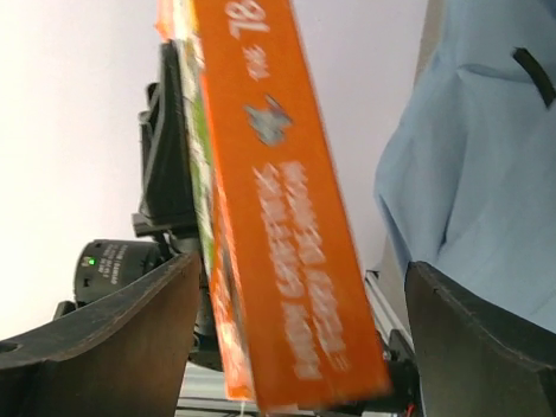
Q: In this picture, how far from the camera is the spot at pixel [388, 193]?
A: Around 42.3 centimetres.
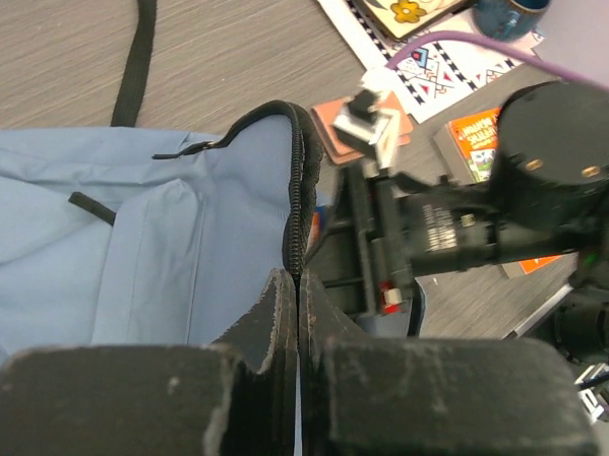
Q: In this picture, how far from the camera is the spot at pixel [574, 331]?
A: Around 41.7 centimetres.
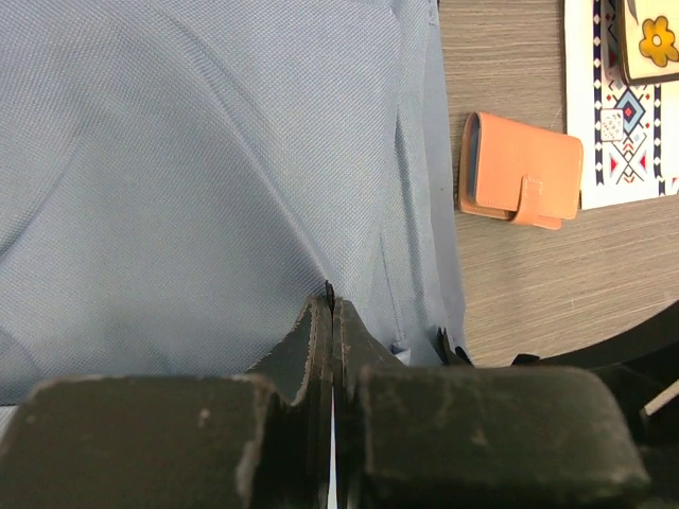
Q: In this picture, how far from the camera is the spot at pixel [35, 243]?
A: Around 14.8 centimetres.
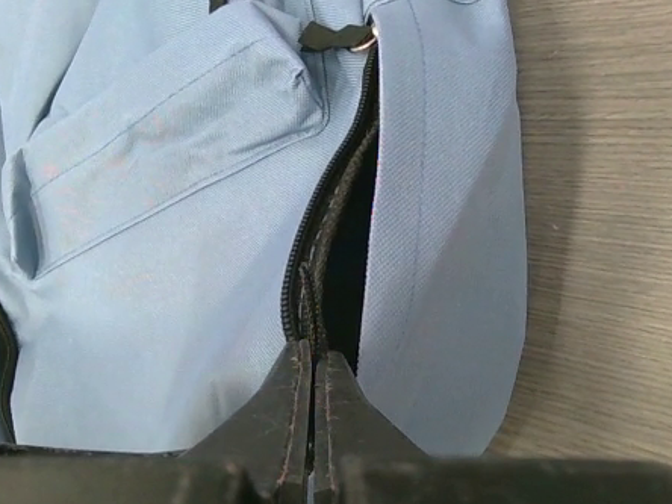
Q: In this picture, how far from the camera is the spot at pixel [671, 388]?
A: Around 22.3 centimetres.
